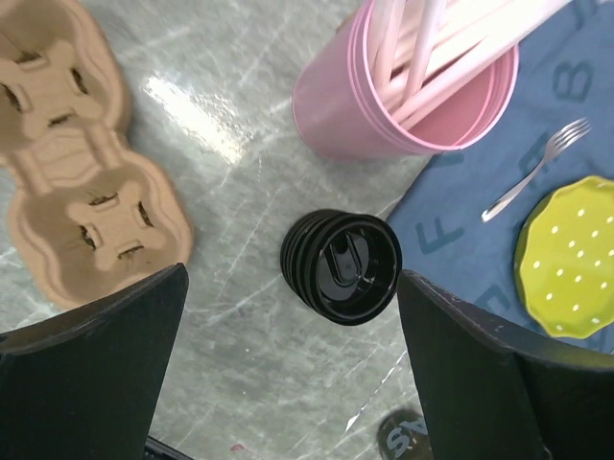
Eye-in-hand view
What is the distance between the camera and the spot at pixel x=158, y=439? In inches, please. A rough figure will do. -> It's 14 inches away.
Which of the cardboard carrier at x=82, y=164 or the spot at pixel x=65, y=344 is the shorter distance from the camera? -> Going with the spot at pixel x=65, y=344.
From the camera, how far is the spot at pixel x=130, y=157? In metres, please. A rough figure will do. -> Roughly 0.25 metres.
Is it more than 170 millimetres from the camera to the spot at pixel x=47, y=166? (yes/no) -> Yes.
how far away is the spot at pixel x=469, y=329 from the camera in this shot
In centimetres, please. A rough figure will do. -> It's about 9 centimetres away.
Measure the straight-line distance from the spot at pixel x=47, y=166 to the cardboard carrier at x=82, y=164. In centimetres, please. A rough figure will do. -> 2 centimetres or so.
